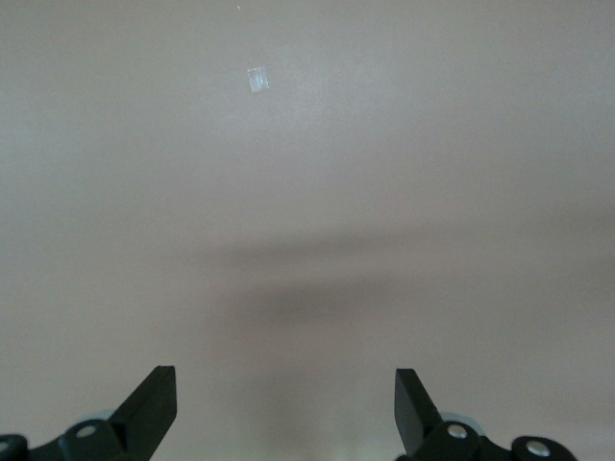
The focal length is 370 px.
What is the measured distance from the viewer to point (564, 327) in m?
0.59

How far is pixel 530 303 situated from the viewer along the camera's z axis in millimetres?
579

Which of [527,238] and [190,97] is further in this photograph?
[527,238]

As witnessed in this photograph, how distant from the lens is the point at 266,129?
1.724 feet

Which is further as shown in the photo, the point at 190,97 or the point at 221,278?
the point at 221,278

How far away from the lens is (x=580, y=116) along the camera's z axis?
1.700ft

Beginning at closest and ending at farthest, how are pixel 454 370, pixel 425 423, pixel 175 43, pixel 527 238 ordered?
pixel 425 423 < pixel 175 43 < pixel 527 238 < pixel 454 370

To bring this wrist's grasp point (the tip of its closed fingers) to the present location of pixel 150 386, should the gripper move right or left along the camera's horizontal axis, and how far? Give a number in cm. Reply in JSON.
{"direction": "left", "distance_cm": 4.6}

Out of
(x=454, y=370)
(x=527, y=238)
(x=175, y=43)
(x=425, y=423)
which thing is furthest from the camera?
(x=454, y=370)

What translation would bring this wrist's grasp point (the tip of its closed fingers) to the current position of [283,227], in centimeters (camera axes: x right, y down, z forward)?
(-2.9, -7.3, 39.2)

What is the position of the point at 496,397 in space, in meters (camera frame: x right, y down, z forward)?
(0.309, 0.271, 0.615)

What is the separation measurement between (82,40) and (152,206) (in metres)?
0.24

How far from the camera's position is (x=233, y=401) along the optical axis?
24.51 inches

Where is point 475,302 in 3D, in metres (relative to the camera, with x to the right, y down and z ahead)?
(0.257, 0.105, 0.580)

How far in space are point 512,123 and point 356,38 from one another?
248 mm

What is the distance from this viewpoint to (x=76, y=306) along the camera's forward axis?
0.59 m

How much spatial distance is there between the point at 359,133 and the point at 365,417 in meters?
0.46

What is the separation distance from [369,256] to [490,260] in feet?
0.61

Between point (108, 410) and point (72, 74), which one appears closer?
point (72, 74)

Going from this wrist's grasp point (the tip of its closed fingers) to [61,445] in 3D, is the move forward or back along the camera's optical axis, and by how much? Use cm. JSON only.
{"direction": "back", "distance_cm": 6.4}

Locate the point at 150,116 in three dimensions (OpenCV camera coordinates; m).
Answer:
(-0.226, -0.167, 0.523)

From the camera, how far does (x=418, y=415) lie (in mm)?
116

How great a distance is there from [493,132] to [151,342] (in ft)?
2.01

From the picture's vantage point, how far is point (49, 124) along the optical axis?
52.5 cm

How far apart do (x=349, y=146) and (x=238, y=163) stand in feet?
0.53

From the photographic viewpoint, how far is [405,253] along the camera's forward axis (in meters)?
0.56

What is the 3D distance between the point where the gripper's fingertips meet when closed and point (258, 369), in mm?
477
